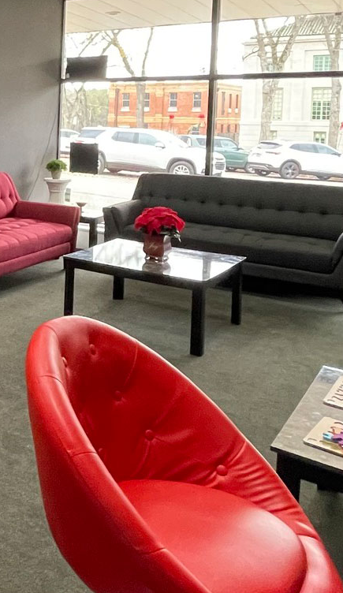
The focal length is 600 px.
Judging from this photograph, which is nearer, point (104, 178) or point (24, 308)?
point (24, 308)

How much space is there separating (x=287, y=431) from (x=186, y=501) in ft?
1.76

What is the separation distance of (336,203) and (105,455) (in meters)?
4.04

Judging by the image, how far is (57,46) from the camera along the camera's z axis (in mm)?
6113

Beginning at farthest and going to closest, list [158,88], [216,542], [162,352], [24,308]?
[158,88] > [24,308] > [162,352] > [216,542]

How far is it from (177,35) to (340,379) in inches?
175

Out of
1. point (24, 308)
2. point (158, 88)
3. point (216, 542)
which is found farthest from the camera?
point (158, 88)

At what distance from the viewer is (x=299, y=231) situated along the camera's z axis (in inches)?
200

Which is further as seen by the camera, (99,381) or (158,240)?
(158,240)

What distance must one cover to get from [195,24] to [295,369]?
365cm

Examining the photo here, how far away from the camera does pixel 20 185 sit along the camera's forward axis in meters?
6.05

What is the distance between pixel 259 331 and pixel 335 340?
484mm

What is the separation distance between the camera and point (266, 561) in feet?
4.18

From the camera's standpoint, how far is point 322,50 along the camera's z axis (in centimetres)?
497

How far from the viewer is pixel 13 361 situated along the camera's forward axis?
134 inches

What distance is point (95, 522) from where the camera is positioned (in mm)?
1066

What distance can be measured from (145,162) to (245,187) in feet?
4.29

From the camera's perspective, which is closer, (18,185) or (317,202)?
(317,202)

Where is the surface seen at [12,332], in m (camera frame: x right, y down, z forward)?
(-1.01, 0.22, 3.85)

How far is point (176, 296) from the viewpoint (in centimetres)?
486

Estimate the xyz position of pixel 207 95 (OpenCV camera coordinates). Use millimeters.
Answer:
(351, -1926, 5526)

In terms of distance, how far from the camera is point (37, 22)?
227 inches

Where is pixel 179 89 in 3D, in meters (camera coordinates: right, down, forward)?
(0.08, -2.04, 5.67)
